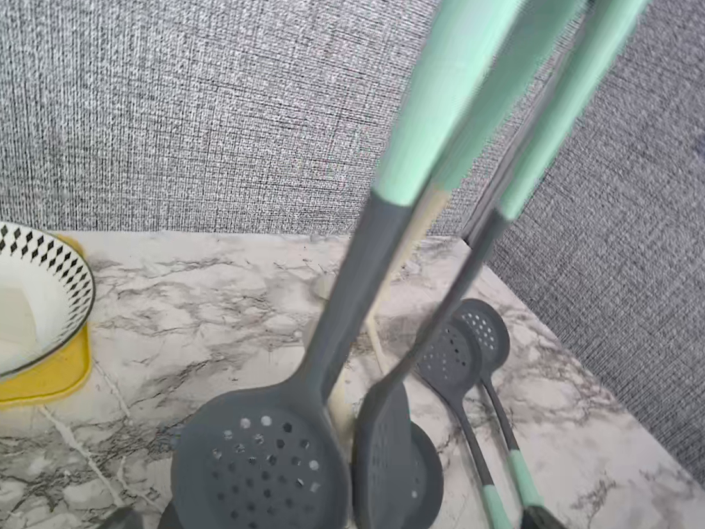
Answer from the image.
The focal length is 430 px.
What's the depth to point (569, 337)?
approx. 82.2 centimeters
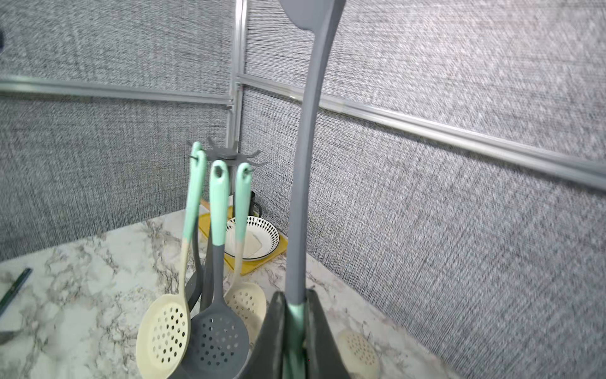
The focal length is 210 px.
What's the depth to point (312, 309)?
approx. 7.9 centimeters
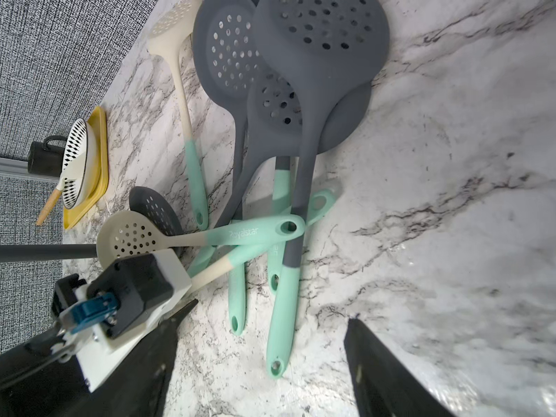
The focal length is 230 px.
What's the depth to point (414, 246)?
approx. 16.8 centimeters
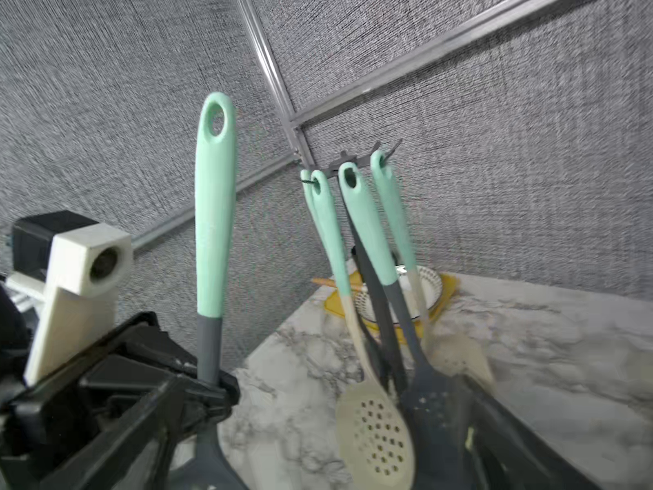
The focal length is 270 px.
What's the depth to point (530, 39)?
approx. 43.2 centimeters
